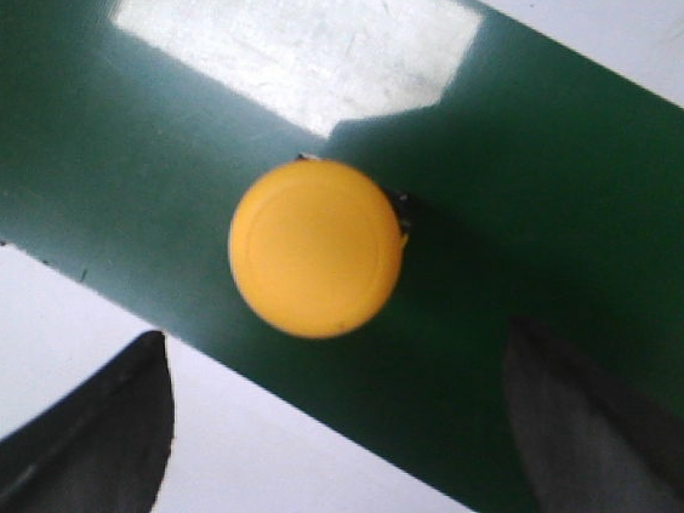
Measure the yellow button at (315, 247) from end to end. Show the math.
True span ≈ 3.6 cm
Opposite edges: (315, 160), (315, 337)
Apparent span = 337 - 160 = 177 px
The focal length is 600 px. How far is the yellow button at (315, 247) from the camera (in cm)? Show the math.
Depth = focal length * true span / apparent span = 600 * 3.6 / 177 = 12.2 cm
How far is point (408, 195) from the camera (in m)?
0.195
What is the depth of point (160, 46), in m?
0.200
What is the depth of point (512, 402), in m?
0.112
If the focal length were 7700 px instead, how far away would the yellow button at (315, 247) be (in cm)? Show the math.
Depth = focal length * true span / apparent span = 7700 * 3.6 / 177 = 156.6 cm
